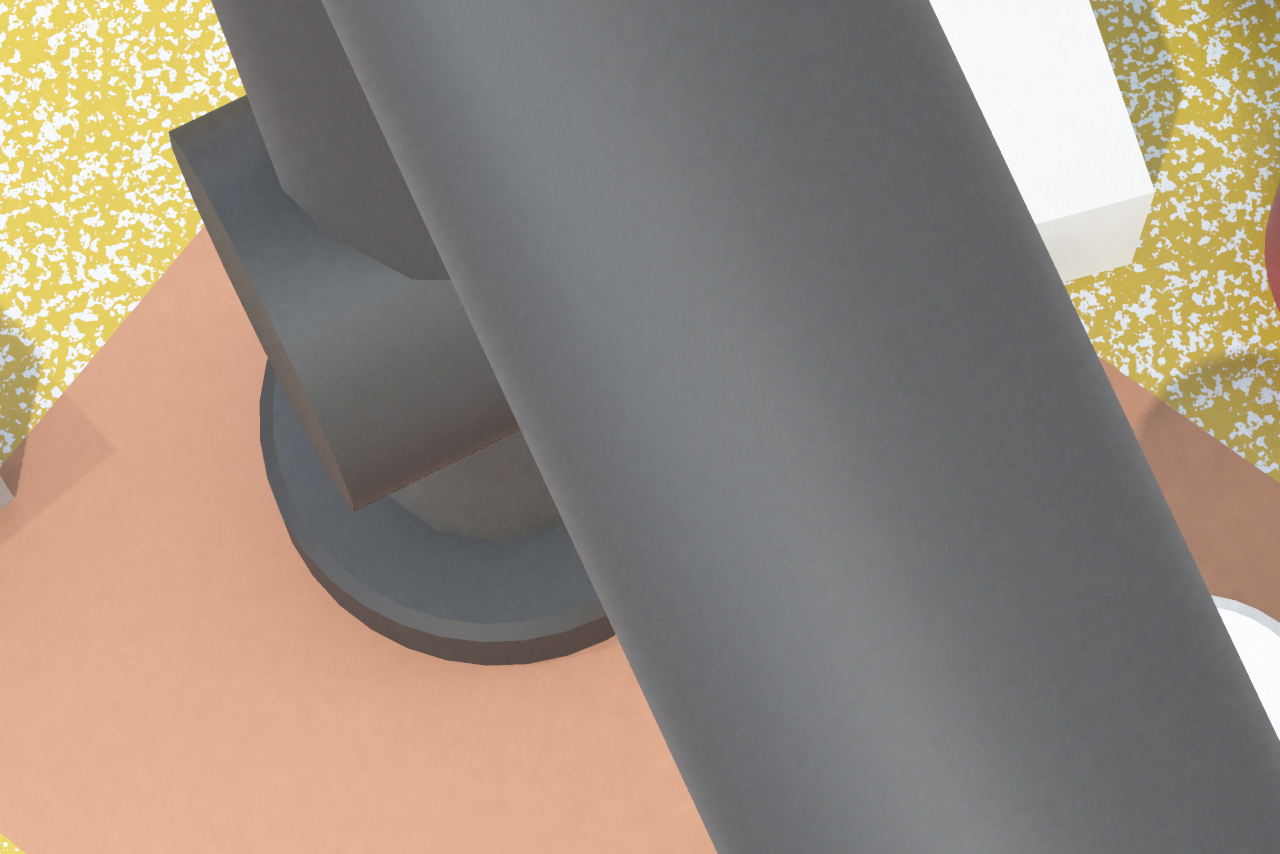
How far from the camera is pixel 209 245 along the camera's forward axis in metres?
1.078

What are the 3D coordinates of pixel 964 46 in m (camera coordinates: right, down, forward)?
(0.089, -0.104, 1.031)

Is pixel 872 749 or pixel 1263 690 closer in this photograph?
pixel 872 749

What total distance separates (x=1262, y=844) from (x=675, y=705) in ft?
0.257

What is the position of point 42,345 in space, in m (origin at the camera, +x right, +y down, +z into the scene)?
(-0.169, -0.023, 1.070)

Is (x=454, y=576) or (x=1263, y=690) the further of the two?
(x=454, y=576)

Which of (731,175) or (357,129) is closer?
(731,175)

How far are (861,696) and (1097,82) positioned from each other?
22.51 inches

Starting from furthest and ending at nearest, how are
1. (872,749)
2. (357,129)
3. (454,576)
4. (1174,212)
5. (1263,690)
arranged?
(1174,212)
(454,576)
(1263,690)
(357,129)
(872,749)

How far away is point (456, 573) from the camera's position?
1.013 m

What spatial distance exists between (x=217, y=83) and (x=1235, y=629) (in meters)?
0.353

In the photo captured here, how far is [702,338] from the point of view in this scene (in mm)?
481

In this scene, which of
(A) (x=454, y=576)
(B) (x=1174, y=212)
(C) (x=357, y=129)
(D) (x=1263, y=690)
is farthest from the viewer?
(B) (x=1174, y=212)

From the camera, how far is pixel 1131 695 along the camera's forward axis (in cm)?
48.1

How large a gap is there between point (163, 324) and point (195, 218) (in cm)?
3.3

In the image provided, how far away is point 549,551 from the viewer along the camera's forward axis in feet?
3.327

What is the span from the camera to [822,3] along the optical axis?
48.8cm

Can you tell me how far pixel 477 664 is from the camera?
1.037 metres

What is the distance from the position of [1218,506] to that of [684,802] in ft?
0.560

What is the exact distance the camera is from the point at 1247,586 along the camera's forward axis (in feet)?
3.428

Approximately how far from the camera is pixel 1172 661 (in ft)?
1.595

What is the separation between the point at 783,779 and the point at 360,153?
0.338m

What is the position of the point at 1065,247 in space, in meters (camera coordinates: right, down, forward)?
(0.117, -0.049, 1.042)
